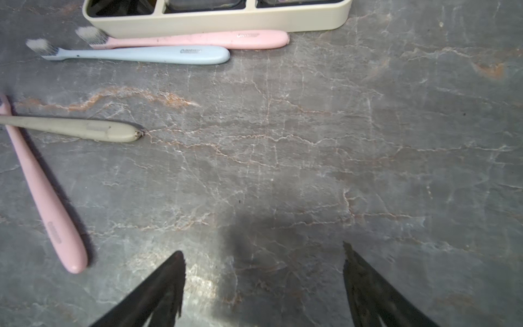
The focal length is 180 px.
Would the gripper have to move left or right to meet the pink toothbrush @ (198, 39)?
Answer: left
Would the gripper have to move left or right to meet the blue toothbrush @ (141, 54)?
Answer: left
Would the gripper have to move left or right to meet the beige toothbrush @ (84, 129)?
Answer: left
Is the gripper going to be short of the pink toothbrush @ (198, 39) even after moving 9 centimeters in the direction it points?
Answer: yes
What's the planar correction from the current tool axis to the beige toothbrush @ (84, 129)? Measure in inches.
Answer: The gripper should go 5.7 inches to the left and 1.6 inches up.
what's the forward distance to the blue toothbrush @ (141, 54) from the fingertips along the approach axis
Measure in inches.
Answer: Approx. 4.6 inches.
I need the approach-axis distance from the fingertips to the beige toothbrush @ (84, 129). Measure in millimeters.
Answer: I'd say 78 millimeters.
